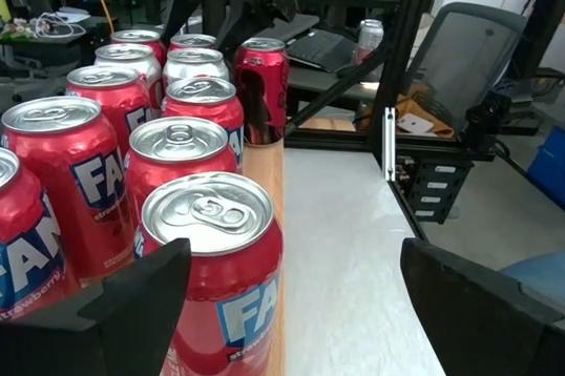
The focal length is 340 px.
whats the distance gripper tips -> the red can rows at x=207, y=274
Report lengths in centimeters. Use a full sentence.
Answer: From the fingertips, the distance to the red can rows at x=207, y=274 comes to 3.6 centimeters.
